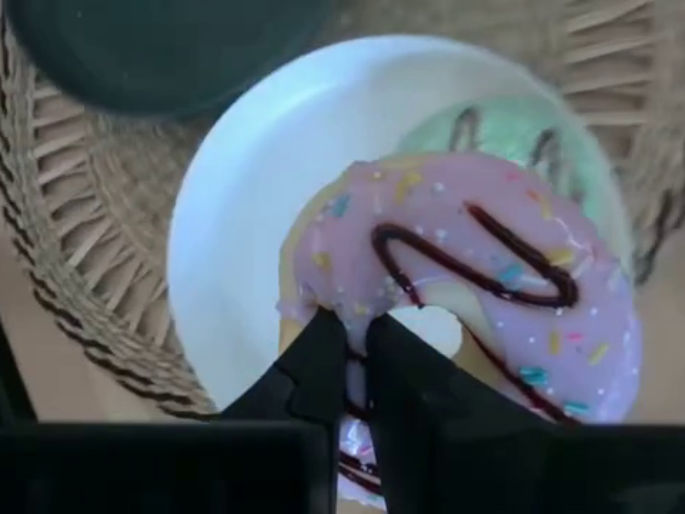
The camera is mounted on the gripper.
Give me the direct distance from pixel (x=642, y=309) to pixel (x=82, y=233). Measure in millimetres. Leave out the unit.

284

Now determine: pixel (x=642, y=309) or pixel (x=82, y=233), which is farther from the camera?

pixel (x=82, y=233)

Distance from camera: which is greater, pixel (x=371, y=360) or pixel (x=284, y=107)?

pixel (x=284, y=107)

